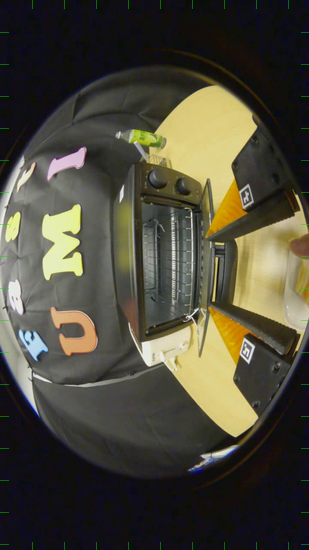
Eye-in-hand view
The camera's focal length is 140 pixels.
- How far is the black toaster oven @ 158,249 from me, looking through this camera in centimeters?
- around 43.0 cm
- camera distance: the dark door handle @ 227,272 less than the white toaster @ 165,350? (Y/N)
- Y
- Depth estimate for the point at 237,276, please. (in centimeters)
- around 22.6 cm
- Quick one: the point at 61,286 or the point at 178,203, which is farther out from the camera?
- the point at 61,286
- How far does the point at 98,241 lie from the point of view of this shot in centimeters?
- around 58.4 cm
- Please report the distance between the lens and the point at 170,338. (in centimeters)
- around 33.6 cm
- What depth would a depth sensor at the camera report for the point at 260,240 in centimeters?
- around 16.8 cm
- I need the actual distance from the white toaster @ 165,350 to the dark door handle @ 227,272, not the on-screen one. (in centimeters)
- around 29.2 cm
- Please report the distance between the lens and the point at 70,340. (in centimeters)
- around 57.9 cm
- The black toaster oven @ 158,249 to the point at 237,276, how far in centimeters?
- around 27.7 cm
